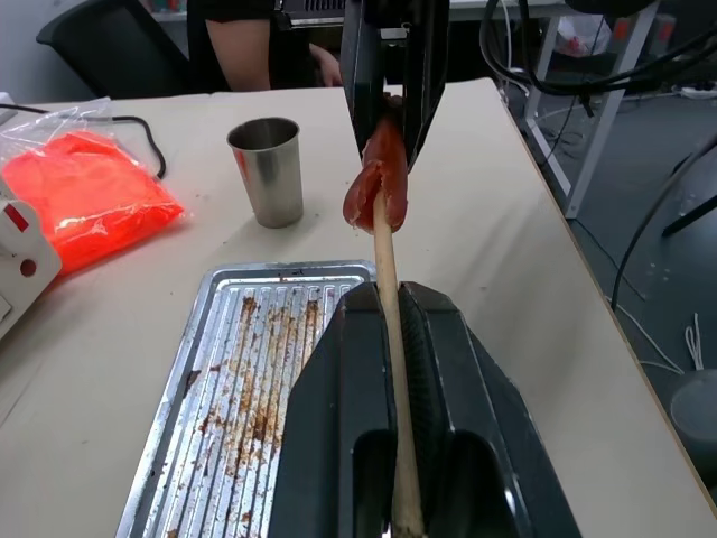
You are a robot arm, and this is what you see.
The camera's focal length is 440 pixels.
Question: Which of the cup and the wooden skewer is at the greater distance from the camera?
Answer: cup

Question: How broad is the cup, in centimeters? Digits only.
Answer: 4.8

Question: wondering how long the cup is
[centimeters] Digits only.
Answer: 9.5

